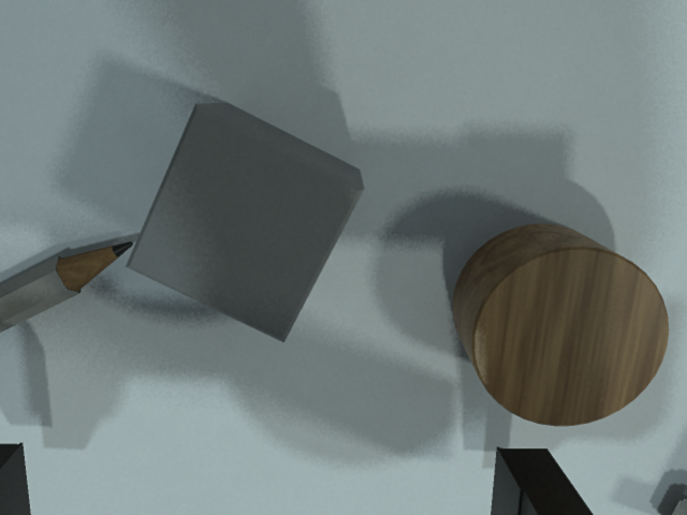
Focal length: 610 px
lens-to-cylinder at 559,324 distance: 12.1 cm
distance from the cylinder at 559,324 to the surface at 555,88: 5.0 cm
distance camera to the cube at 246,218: 10.7 cm
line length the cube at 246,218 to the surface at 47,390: 8.3 cm
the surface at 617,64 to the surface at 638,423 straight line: 8.4 cm
